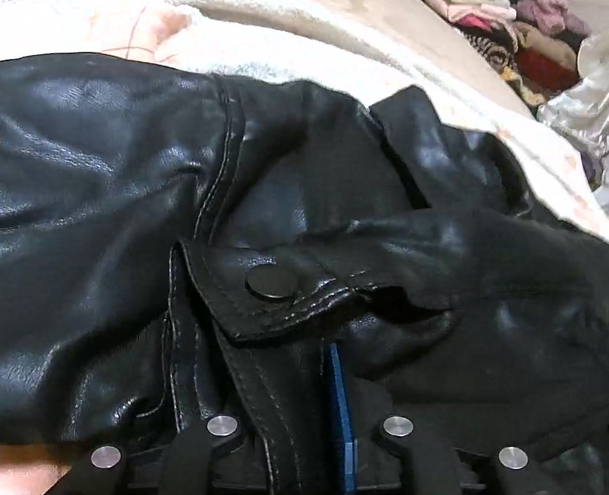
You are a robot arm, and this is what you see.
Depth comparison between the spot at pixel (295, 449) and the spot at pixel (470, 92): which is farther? the spot at pixel (470, 92)
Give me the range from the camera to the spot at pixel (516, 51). around 132.7 cm
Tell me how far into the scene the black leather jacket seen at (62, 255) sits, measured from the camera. around 8.5 cm
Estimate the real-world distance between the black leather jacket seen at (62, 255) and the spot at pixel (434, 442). around 10.2 cm
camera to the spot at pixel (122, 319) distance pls around 8.8 cm
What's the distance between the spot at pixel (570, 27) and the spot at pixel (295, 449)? around 210.2 cm
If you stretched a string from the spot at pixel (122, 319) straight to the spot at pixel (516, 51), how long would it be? around 183.7 cm
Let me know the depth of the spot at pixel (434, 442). around 6.8 cm
